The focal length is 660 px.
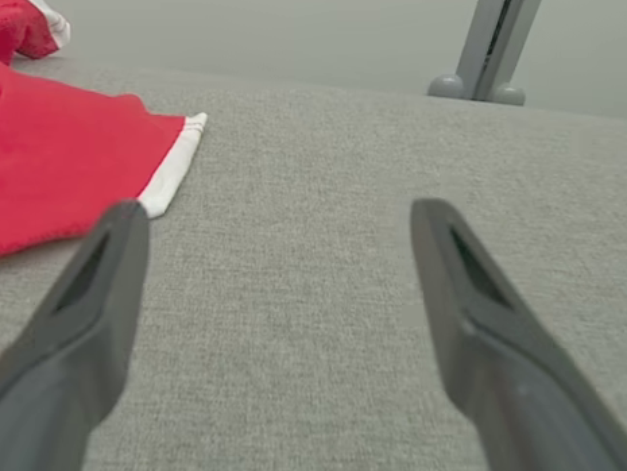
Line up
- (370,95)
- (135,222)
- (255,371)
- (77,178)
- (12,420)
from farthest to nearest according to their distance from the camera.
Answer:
(370,95)
(77,178)
(255,371)
(135,222)
(12,420)

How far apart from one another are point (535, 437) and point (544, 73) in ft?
2.545

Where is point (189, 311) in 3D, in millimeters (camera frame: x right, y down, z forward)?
(-42, 25, 225)

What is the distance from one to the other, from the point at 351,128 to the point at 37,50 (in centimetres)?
20.4

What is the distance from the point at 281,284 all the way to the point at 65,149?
0.102 metres

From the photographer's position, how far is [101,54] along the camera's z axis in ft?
2.393

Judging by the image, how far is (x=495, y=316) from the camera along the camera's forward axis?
0.082 metres

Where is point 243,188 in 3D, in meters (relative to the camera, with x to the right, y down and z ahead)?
(-0.031, -0.021, 0.288)

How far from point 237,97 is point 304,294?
175 mm

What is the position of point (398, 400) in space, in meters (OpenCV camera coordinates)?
(0.026, 0.050, 0.209)

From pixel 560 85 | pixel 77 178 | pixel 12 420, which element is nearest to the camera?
pixel 12 420

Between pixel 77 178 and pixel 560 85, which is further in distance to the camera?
pixel 560 85

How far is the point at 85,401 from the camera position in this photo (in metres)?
0.079

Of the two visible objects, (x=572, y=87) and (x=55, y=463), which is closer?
(x=55, y=463)

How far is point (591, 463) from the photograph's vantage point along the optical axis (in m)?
0.066

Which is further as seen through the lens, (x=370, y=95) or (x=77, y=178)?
(x=370, y=95)

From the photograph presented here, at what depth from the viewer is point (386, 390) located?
0.693ft

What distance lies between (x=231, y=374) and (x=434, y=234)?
12.7 cm

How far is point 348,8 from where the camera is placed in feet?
2.338

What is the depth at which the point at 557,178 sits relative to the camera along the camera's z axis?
13.33 inches

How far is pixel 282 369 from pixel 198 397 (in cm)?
2.8

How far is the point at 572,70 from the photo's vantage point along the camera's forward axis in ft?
2.533

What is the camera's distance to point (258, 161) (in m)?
0.310
